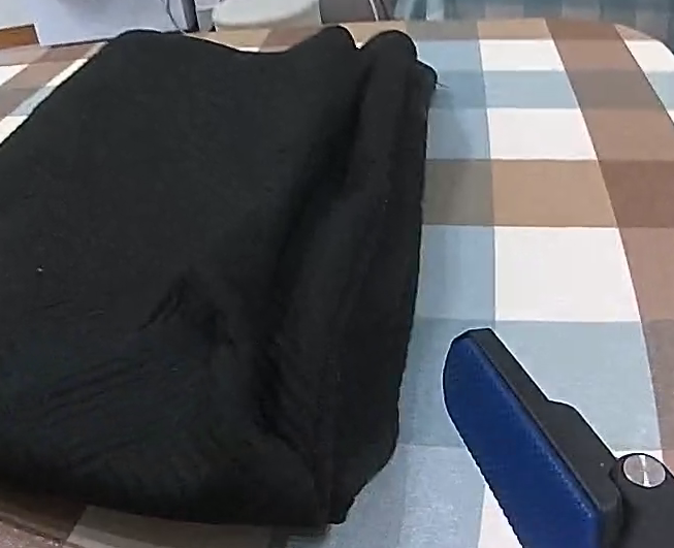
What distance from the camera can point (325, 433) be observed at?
205 mm

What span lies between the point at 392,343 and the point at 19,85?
49.6cm

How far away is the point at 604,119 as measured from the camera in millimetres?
393

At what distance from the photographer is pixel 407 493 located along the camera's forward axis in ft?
0.711

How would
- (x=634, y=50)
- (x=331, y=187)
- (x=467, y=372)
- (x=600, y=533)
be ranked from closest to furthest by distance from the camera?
(x=600, y=533), (x=467, y=372), (x=331, y=187), (x=634, y=50)

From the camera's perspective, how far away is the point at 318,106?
358mm

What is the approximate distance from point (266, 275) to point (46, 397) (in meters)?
0.103

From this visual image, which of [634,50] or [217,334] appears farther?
[634,50]

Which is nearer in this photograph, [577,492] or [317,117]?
[577,492]

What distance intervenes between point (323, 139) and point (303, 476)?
199mm

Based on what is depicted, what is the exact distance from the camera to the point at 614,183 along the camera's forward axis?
1.110 ft

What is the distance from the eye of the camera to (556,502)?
8.2 cm

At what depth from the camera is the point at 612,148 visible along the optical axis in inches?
14.35

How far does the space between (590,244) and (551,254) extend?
0.88 inches

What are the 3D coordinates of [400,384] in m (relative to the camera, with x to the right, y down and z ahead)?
(0.025, 0.042, 0.242)

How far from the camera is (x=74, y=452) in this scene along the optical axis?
0.202m

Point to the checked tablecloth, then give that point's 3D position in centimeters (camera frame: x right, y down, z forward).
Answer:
(618, 233), at (14.7, -1.5, 30.6)

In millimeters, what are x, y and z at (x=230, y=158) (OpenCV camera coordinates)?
(-58, -64, 343)
